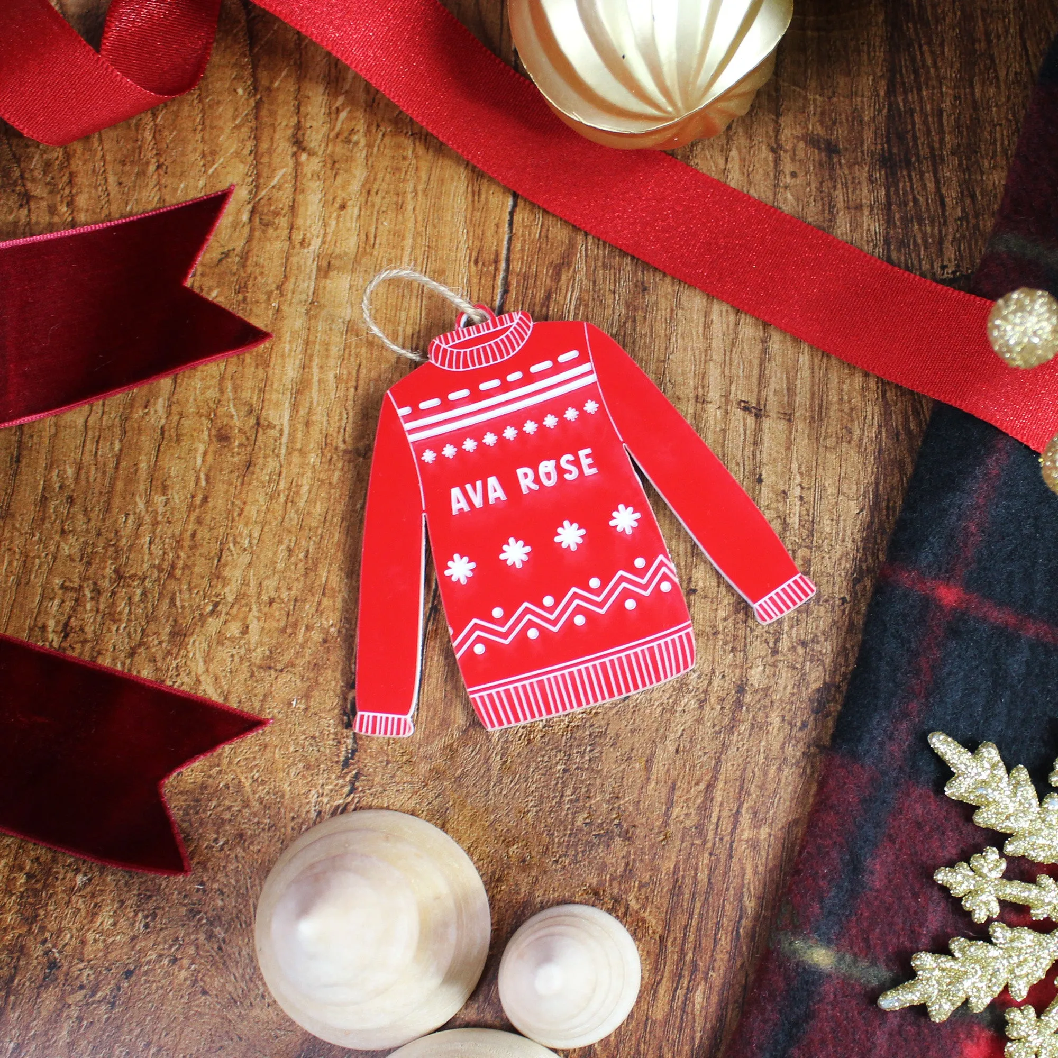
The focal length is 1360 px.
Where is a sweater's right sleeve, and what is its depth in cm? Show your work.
Pixel: (391, 587)
Endpoints: (385, 733), (391, 400)
Size in pixels = sqrt((391 - 385)^2 + (733 - 400)^2) = 333 px
Real size: about 6.7 cm
Distance from the camera = focal length * real size / size in pixels = 1360 * 6.7 / 333 = 27.4 cm
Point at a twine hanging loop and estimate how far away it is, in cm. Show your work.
Pixel: (428, 284)
Endpoints: (361, 308), (483, 312)
Size in pixels = sqrt((483 - 361)^2 + (312 - 308)^2) = 122 px
Real size: about 2.5 cm
Distance from the camera = focal length * real size / size in pixels = 1360 * 2.5 / 122 = 27.9 cm
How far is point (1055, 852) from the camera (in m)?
0.254
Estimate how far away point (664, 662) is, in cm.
26.8
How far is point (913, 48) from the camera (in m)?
0.275
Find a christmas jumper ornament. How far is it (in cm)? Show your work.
Pixel: (541, 528)
Endpoints: (361, 604), (713, 455)
Size in pixels = sqrt((713 - 361)^2 + (604 - 455)^2) = 382 px
Real size: about 7.6 cm
Distance from the camera = focal length * real size / size in pixels = 1360 * 7.6 / 382 = 27.1 cm
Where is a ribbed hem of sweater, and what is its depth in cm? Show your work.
Pixel: (586, 681)
Endpoints: (478, 715), (692, 649)
Size in pixels = sqrt((692 - 478)^2 + (715 - 649)^2) = 224 px
Real size: about 4.4 cm
Distance from the camera = focal length * real size / size in pixels = 1360 * 4.4 / 224 = 26.7 cm
